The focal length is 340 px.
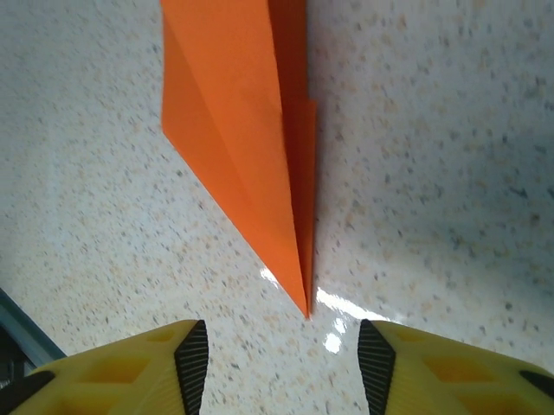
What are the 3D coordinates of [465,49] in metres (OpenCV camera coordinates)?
(0.062, -0.054, 0.112)

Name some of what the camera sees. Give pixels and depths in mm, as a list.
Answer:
- paper plane (247, 147): 141 mm

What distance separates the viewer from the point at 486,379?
60 mm

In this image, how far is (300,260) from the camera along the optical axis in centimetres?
14.4

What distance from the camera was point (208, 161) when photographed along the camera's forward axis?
0.18 meters

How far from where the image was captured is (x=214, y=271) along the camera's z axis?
0.606 ft

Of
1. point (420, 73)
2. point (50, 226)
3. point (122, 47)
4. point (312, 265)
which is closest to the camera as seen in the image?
point (420, 73)

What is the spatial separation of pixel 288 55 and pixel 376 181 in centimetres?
6.0

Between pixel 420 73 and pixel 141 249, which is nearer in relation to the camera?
pixel 420 73

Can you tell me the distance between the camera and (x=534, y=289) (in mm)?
107

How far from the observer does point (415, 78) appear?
12.1 cm

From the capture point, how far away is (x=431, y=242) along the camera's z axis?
4.84 inches

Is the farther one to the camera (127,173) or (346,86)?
(127,173)

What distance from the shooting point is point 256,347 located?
0.17 m

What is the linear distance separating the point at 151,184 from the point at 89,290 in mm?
116

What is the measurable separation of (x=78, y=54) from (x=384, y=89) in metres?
0.23

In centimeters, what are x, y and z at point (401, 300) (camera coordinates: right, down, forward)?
(4.8, 3.5, 13.1)

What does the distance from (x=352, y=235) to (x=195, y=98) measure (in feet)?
0.35
